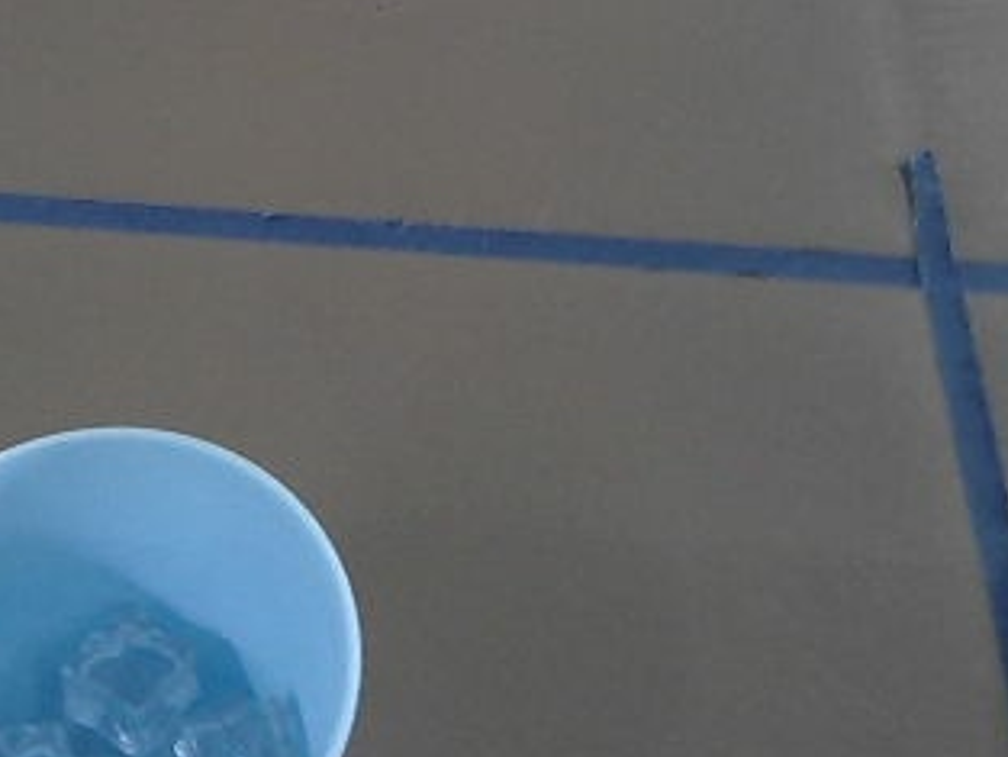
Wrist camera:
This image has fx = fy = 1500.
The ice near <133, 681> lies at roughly 0.269 meters from the camera.
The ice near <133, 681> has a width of 0.022 meters.
